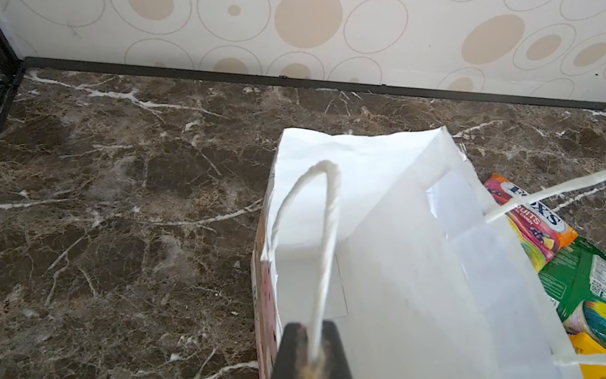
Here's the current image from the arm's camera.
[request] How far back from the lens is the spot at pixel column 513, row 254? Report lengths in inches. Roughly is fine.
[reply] Approximately 8in.
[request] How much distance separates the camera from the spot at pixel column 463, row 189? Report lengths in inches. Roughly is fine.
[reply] Approximately 9in.
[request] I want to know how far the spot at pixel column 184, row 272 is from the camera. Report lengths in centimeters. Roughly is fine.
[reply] Approximately 42cm.
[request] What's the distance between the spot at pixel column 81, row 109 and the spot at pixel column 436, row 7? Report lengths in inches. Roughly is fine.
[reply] Approximately 21in.
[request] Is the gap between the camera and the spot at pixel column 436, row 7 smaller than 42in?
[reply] Yes.
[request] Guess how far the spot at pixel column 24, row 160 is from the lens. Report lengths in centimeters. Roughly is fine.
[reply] Approximately 44cm.
